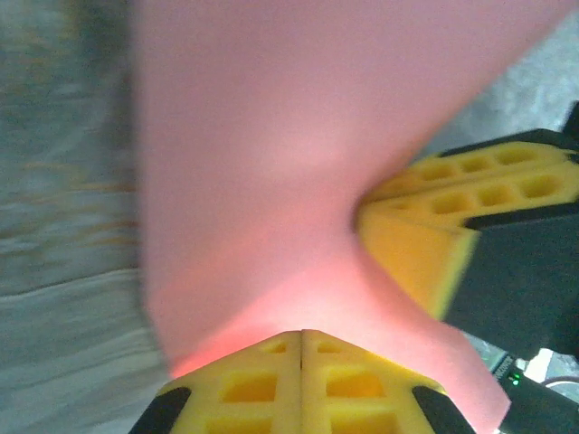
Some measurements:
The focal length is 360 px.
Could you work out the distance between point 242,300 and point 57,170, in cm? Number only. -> 5.7
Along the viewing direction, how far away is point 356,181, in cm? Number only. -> 12.0
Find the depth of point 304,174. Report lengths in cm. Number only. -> 10.2
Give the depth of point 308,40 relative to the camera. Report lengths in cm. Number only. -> 9.0
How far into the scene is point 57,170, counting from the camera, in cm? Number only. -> 6.3
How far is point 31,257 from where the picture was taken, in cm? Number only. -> 6.4
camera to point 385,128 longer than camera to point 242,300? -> yes
